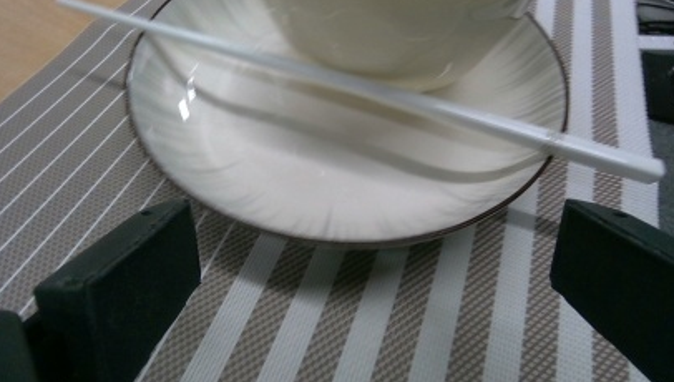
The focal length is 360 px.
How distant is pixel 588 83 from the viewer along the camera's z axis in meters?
0.190

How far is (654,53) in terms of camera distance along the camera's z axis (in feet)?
3.716

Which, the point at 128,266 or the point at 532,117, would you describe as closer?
the point at 128,266

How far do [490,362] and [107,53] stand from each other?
0.233 meters

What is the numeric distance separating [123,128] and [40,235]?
0.056 metres

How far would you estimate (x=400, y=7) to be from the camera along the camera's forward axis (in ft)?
0.342

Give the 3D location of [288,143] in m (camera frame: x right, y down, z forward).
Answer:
(-0.021, -0.020, 0.157)

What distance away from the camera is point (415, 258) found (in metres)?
0.137

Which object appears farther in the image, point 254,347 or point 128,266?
point 254,347

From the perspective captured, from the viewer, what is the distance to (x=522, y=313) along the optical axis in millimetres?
126

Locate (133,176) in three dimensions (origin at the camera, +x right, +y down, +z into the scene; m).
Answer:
(-0.087, -0.006, 0.154)

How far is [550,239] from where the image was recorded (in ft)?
0.463

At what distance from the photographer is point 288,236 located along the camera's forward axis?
108 mm

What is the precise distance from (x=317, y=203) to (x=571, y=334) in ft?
0.328

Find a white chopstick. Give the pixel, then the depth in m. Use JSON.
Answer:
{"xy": [364, 83], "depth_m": 0.137}

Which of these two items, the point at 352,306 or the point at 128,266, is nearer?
the point at 128,266

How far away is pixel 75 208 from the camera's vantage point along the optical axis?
5.74 inches

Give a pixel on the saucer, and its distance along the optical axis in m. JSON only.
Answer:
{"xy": [241, 156], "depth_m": 0.150}

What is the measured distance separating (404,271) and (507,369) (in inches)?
1.78
